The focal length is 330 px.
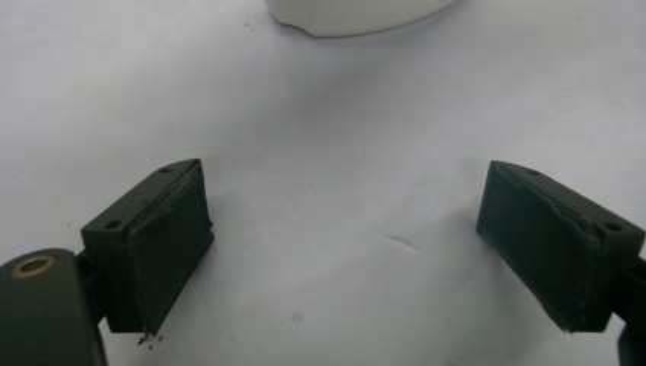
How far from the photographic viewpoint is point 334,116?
0.391 feet

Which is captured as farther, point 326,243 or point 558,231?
point 326,243

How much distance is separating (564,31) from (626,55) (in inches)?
0.99

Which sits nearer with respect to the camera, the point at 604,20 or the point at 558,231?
the point at 558,231

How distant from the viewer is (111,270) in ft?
0.20

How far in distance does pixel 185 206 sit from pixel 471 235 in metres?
0.08

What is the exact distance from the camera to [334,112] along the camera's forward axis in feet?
0.39

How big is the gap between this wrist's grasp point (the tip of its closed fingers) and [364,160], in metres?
0.01

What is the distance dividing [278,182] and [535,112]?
9.8 centimetres

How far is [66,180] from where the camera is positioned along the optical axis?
0.11 metres

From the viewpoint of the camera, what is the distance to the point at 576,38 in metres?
0.14

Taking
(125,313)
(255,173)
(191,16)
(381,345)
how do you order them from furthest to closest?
1. (191,16)
2. (255,173)
3. (381,345)
4. (125,313)

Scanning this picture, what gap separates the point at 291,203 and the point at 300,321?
1.37 inches

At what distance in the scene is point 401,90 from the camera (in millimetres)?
124

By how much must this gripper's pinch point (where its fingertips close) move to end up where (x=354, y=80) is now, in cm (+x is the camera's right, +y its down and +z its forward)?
(0.2, -4.1, 1.5)

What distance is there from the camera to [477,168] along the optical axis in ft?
0.36

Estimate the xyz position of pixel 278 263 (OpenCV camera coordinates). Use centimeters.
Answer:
(-1.3, 2.4, 9.8)

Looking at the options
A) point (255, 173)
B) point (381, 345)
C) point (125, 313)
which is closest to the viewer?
point (125, 313)

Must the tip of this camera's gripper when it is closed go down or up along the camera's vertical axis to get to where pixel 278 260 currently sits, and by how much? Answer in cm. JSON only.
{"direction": "down", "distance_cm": 2.1}

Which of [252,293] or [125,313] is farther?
[252,293]

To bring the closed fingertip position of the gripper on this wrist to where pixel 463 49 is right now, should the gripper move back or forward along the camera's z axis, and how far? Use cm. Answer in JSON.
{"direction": "forward", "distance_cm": 2.2}

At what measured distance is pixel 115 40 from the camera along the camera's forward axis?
0.13 metres

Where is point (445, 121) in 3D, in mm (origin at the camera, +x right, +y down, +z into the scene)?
(44, -22, 119)

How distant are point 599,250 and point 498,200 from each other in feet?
0.09

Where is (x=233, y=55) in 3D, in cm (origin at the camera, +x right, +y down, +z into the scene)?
(-3.5, -5.1, 13.1)

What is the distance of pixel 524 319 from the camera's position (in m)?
0.09

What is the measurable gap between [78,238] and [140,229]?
5.5 cm
